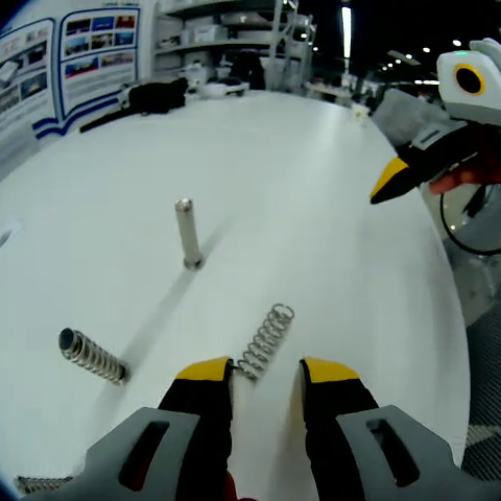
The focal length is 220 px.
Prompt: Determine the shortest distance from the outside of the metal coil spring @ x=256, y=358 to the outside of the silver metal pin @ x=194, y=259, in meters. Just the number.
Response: 0.07

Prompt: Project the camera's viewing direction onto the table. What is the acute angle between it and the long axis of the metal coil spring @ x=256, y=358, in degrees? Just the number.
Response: 27

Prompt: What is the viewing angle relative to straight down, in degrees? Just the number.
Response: 44

